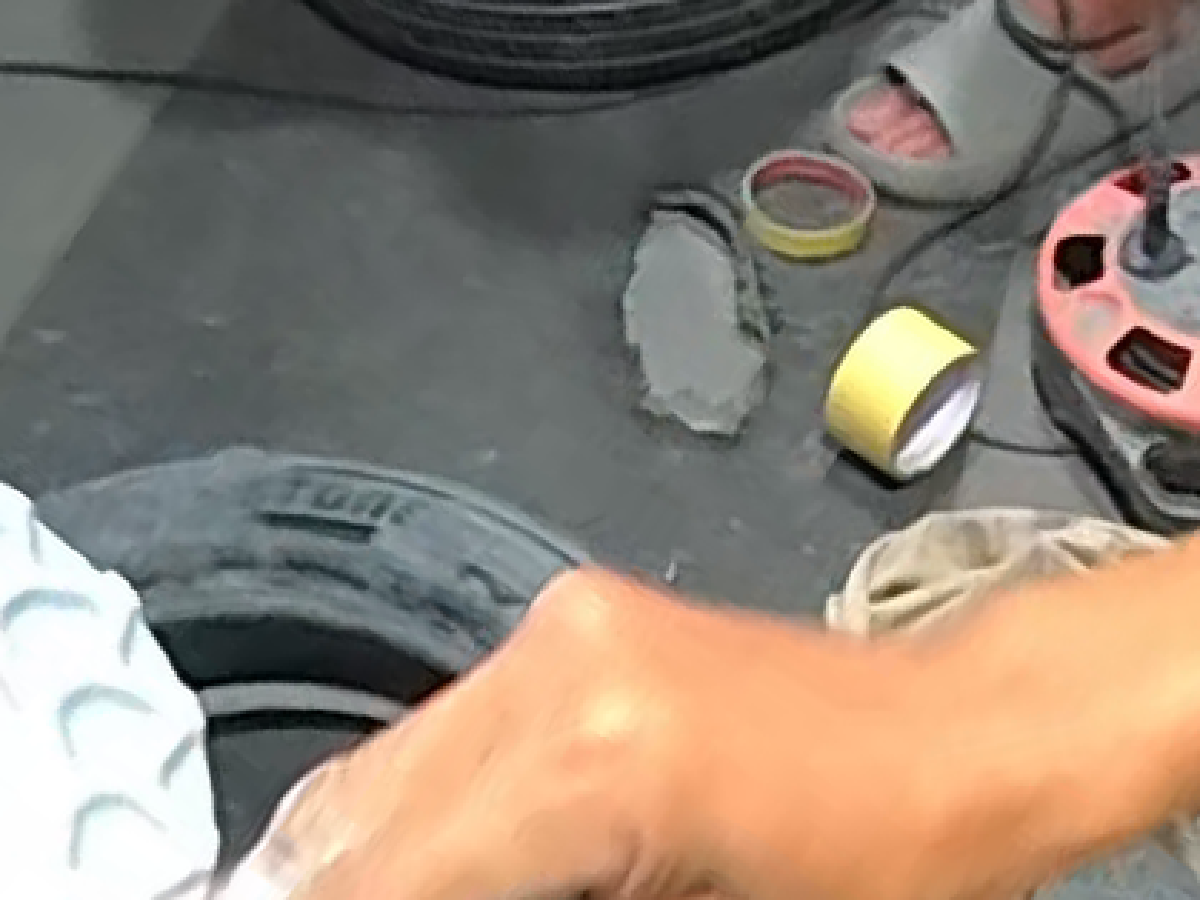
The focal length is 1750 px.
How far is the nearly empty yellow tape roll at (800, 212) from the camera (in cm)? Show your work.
Endpoints: (739, 203), (877, 203)
True size: about 9.0 cm
Size in the image = 877 - 739 = 138 px
Depth = focal length * true size / size in the image = 1750 * 9.0 / 138 = 114.1 cm
